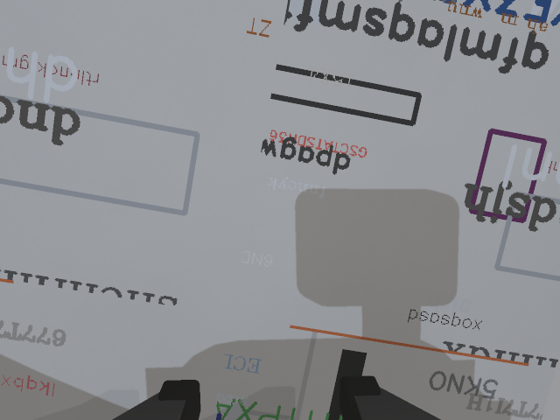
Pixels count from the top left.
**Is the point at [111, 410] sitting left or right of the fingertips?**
Left.

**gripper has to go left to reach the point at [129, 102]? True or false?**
True.

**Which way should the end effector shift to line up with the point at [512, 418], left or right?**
Right.

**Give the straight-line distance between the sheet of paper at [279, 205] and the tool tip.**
5.1 cm.

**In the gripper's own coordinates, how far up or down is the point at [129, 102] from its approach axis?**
7.7 cm up.

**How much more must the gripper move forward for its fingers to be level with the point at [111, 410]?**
1.4 cm.

